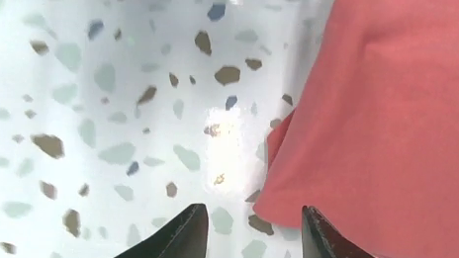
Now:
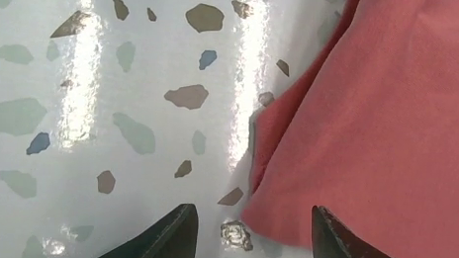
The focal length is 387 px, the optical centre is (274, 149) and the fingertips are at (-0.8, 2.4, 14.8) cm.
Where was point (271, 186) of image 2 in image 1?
[273, 184]
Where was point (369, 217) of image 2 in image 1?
[356, 208]
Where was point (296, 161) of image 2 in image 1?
[287, 165]
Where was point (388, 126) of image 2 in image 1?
[363, 133]
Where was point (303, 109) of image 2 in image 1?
[289, 128]
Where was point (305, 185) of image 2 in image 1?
[298, 182]
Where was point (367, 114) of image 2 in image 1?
[340, 126]
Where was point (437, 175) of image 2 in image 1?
[420, 169]
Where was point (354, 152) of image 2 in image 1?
[336, 156]
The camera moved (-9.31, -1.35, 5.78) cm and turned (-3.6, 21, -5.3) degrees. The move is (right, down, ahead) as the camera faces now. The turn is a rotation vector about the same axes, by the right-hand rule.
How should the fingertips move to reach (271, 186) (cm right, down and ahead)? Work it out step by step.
In image 1: (273, 184)
Lens distortion: small
Without the rotation = (273, 184) rotated by (3.6, -21, 5.3) degrees = (122, 154)
Disparity in x = 122 - 271 = -149 px
Pixels from centre = 122 - 274 = -152 px
Depth = (focal length · move right - pixels from centre · move ahead) / disparity = (387 · (-9.31) - (-152) · 5.78) / (-149) = (-3602.97 - (-878.56)) / (-149) = -2724.41 / (-149) = 18.3 cm
Right of the camera = (x - centre x) · depth / focal length = (271 - 274) · 18.3 / 387 = -0.1 cm
Down from the camera = (y - centre y) · depth / focal length = (186 - 149) · 18.3 / 387 = 1.7 cm
From the fingertips = (right, down, depth) - fingertips = (-0.1, 1.7, 18.3) - (-0.8, 2.4, 14.8) = (0.7, -0.7, 3.5) cm
Between the fingers? no
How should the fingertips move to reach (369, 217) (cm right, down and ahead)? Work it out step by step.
In image 1: (356, 208)
Lens distortion: small
Without the rotation = (356, 208) rotated by (3.6, -21, 5.3) degrees = (208, 183)
Disparity in x = 208 - 369 = -161 px
Pixels from centre = 208 - 274 = -66 px
Depth = (focal length · move right - pixels from centre · move ahead) / disparity = (387 · (-9.31) - (-66) · 5.78) / (-161) = (-3602.97 - (-381.48)) / (-161) = -3221.49 / (-161) = 20.0 cm
Right of the camera = (x - centre x) · depth / focal length = (369 - 274) · 20.0 / 387 = 4.9 cm
Down from the camera = (y - centre y) · depth / focal length = (217 - 149) · 20.0 / 387 = 3.5 cm
From the fingertips = (right, down, depth) - fingertips = (4.9, 3.5, 20.0) - (-0.8, 2.4, 14.8) = (5.7, 1.1, 5.2) cm
Between the fingers? no
